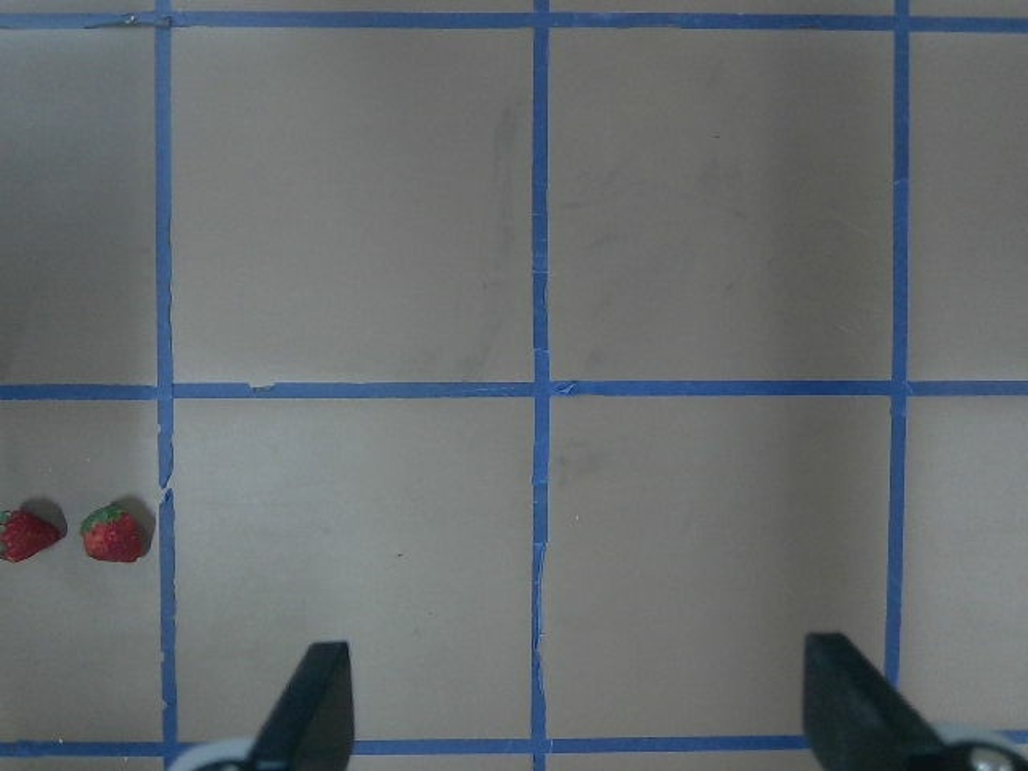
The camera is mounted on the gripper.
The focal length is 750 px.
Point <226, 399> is 0.0 inches above the work surface.
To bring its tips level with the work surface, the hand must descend 13.1 inches.
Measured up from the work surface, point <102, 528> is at 0.9 inches.
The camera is 19.3 inches above the work surface.
